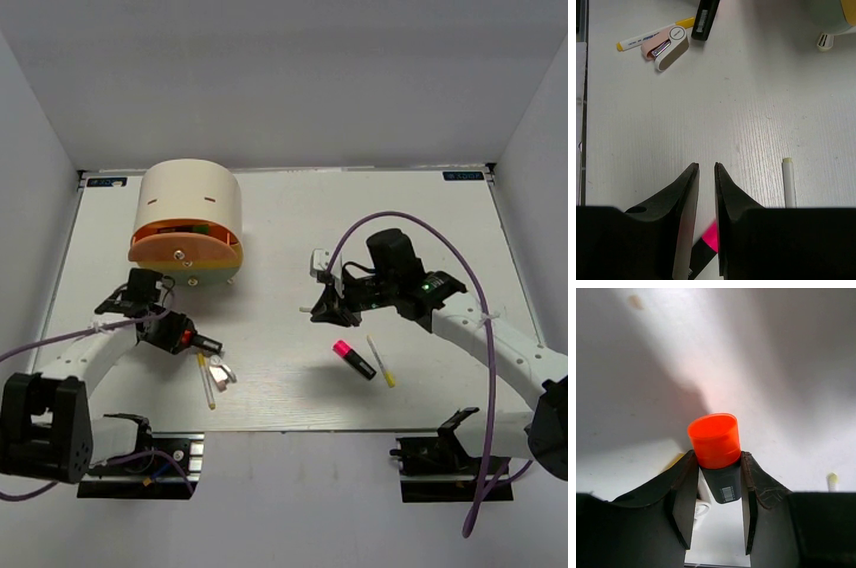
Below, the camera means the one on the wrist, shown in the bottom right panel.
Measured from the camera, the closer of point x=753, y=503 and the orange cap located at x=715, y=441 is point x=753, y=503.
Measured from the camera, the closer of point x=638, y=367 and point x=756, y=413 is point x=638, y=367.
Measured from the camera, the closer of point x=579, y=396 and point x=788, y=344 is point x=579, y=396.
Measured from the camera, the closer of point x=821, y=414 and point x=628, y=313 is point x=628, y=313.
